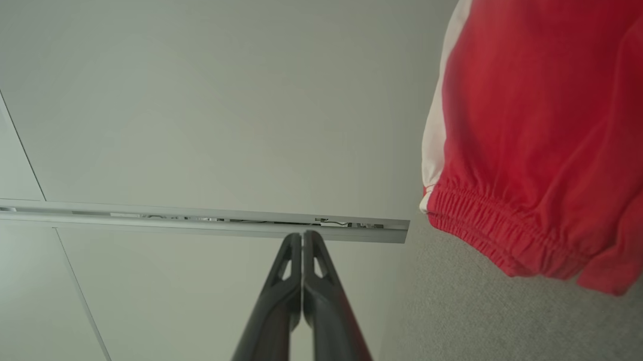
Input: Find the depth of the surface at (554, 31).
Output: 6.3 inches
Input: Distance, the surface at (29, 204) to the surface at (487, 61)?
Output: 43.4 inches
Input: Estimate the distance from the camera to the surface at (497, 212).
Output: 6.3 inches
Input: what depth is the surface at (487, 61) at
Output: 6.9 inches
Input: Nearer to camera: the surface at (253, 279), or the surface at (245, 141)?
Output: The surface at (245, 141)
Input: Please report the distance between the lens and the surface at (155, 12).
Output: 24.1 inches
Input: For the log: distance between the surface at (245, 141) and the surface at (155, 12)?
Output: 12.3 inches
Input: Estimate how far the surface at (253, 279) lies from the surface at (554, 31) in the physical scene.
Output: 32.7 inches
